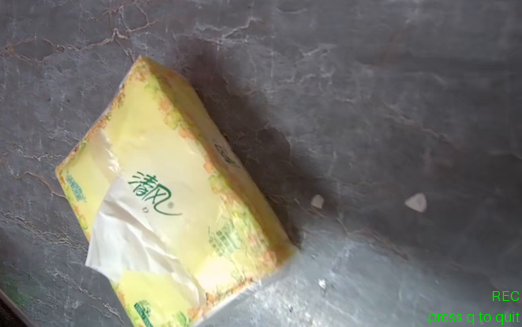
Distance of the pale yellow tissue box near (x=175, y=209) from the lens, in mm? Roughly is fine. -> 144 mm.
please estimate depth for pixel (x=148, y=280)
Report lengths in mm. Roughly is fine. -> 150 mm.
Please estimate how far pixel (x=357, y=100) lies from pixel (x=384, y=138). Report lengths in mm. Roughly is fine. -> 23 mm.
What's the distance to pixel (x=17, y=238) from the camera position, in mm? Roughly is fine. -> 264 mm.
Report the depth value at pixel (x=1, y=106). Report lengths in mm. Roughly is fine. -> 276 mm.
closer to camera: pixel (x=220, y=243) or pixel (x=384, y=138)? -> Pixel (x=220, y=243).
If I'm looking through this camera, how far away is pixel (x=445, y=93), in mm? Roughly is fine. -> 161 mm.
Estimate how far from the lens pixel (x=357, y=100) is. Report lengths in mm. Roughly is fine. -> 174 mm.
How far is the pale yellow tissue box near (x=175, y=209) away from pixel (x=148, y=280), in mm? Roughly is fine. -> 40 mm.
